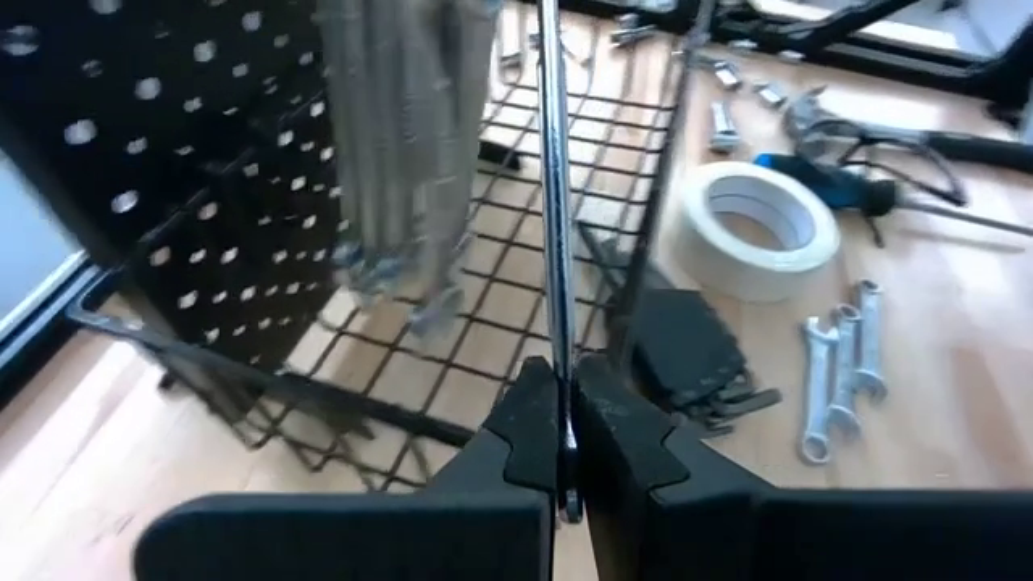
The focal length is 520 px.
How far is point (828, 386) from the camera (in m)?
0.337
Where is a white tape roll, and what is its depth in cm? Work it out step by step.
Position in the image: (754, 273)
Edge pixels: (682, 210), (830, 259)
Apparent size = sqrt((830 - 682)**2 + (259 - 210)**2) = 156 px
Actual size ~ 10.6 cm
Depth = focal length * actual size / apparent size = 520 * 10.6 / 156 = 35.3 cm
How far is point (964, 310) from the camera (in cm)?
39.4
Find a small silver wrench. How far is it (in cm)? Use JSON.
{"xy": [869, 291], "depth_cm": 39.0}
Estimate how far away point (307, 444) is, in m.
0.271
